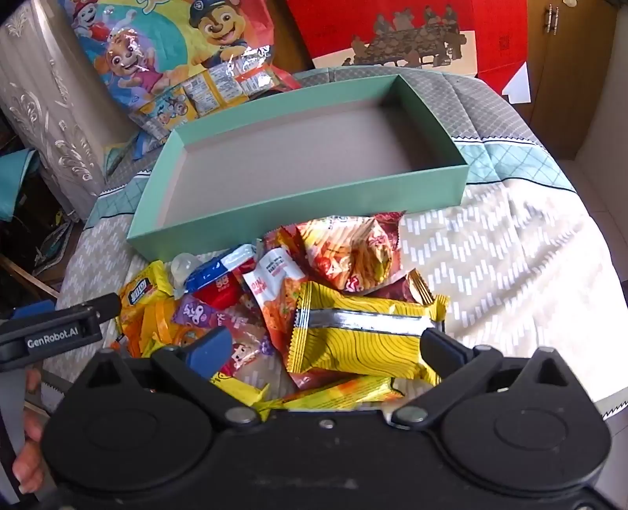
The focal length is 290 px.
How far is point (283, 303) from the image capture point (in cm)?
23.8

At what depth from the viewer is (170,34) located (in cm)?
36.6

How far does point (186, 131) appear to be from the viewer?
1.415 ft

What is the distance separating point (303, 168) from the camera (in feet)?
1.176

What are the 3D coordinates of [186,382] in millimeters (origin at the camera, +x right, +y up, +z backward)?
(-36, -32, -65)

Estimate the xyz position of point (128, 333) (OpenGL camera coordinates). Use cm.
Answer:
(-23.8, -9.0, -28.8)

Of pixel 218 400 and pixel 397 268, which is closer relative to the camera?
pixel 218 400

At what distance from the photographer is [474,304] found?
228 millimetres

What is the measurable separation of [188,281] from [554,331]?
0.355 meters

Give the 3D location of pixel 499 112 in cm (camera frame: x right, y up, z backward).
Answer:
(27.0, 22.6, -35.1)

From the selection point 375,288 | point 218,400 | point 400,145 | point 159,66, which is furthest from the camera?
point 159,66

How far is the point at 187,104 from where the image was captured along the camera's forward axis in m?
0.467

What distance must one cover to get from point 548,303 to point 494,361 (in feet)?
0.659

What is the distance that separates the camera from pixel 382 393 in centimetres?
20.1

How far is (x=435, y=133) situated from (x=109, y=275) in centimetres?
48.7

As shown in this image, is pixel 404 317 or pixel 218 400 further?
pixel 404 317

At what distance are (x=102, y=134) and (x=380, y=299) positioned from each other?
796 mm

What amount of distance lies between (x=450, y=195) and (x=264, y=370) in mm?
243

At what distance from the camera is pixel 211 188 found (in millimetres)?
382

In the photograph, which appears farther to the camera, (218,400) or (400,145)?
(400,145)

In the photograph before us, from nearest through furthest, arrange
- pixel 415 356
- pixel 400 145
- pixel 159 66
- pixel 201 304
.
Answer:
pixel 415 356 → pixel 201 304 → pixel 400 145 → pixel 159 66

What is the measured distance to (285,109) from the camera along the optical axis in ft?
1.348

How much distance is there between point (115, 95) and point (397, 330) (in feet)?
2.101
